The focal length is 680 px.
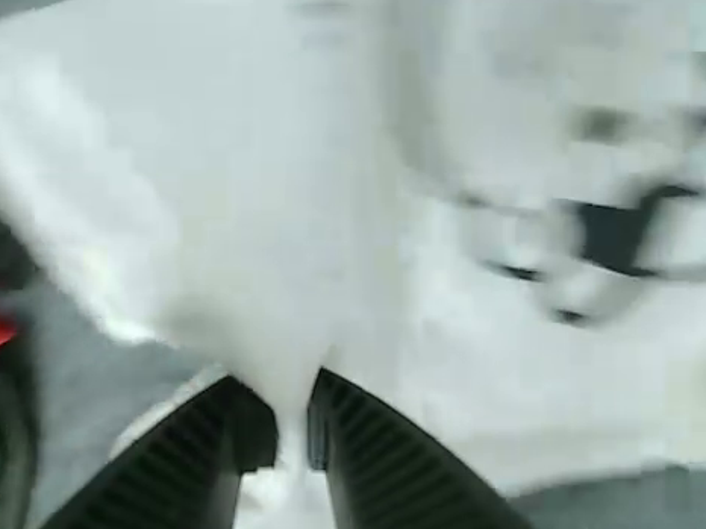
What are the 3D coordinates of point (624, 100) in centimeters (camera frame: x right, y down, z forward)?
(6.0, -3.6, 15.5)

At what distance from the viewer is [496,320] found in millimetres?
176

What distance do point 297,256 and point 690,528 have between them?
16.3 cm

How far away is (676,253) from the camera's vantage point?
17.0cm

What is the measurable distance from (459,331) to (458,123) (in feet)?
0.174

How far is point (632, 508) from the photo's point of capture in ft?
0.725

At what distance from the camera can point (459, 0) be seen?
14.7 cm

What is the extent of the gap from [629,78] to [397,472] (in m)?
0.104

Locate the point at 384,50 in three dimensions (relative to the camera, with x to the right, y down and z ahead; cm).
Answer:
(0.7, -4.6, 15.0)

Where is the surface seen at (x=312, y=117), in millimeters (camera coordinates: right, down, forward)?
(-9, -33, 153)

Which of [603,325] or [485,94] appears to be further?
[603,325]

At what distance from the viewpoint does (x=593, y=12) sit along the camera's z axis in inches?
5.84

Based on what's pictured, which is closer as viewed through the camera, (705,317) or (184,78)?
(184,78)

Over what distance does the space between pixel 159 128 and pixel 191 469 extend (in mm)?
79

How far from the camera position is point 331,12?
0.145m

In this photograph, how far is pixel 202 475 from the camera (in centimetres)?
10.0

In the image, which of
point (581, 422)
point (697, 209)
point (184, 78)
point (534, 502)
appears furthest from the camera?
point (534, 502)

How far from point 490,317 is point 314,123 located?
0.067 m

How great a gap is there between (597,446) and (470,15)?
120 mm

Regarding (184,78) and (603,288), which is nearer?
(184,78)

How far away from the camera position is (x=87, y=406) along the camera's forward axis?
0.634 feet

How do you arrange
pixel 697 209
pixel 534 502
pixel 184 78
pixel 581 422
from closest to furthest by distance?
pixel 184 78
pixel 697 209
pixel 581 422
pixel 534 502

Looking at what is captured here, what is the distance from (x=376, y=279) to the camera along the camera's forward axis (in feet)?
0.551
